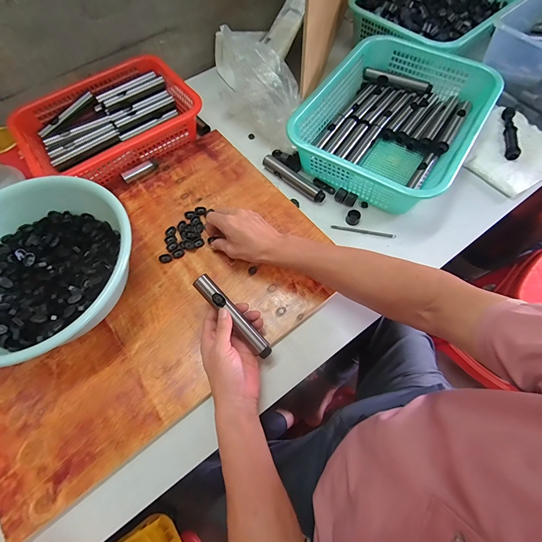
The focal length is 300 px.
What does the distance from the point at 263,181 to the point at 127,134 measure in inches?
12.84

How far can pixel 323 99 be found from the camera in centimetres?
60.1

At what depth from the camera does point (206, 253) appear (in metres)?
0.53

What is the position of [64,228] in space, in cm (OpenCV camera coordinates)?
(-36.0, -7.4, 51.8)

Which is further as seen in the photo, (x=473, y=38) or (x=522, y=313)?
(x=473, y=38)

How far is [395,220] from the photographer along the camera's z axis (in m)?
0.56

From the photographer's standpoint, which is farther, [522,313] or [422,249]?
[422,249]

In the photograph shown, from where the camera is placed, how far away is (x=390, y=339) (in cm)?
64.5

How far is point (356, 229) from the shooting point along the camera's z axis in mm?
559

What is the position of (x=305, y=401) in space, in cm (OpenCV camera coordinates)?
(10.7, 40.7, 92.5)

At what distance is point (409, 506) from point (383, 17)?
0.89 meters

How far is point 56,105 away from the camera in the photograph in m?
0.63

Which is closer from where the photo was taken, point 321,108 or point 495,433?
point 495,433

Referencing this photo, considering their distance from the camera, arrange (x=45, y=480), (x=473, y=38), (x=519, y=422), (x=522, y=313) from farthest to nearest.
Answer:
(x=473, y=38) → (x=45, y=480) → (x=522, y=313) → (x=519, y=422)

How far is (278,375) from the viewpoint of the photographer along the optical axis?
0.44 m

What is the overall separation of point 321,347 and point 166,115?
600 millimetres

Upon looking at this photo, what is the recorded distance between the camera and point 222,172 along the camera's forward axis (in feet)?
2.02

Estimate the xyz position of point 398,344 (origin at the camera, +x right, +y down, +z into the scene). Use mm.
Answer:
(273, 157, 635)

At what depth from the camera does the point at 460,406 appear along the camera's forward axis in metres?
0.33

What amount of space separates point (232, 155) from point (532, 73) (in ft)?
2.22

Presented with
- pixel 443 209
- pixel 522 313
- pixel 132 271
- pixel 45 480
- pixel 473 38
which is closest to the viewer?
pixel 522 313

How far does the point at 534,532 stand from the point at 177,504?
1.06 meters

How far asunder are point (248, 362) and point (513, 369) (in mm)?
300
